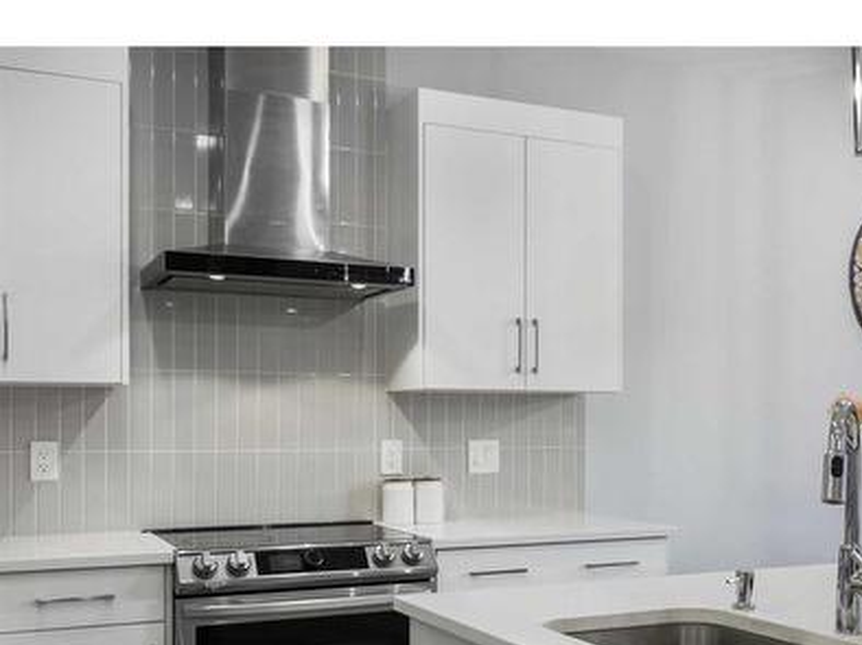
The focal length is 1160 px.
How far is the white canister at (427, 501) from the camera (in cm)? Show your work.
Edge pixels: (429, 477), (429, 525)
True size ≈ 16.4 cm
Apparent size = 525 - 477 = 48 px
Depth = focal length × true size / apparent size = 1160 × 16.4 / 48 = 396.3 cm
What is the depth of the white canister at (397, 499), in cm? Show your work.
Edge pixels: (397, 478), (397, 526)
True size ≈ 16.4 cm
Apparent size = 526 - 478 = 48 px
Depth = focal length × true size / apparent size = 1160 × 16.4 / 48 = 396.3 cm
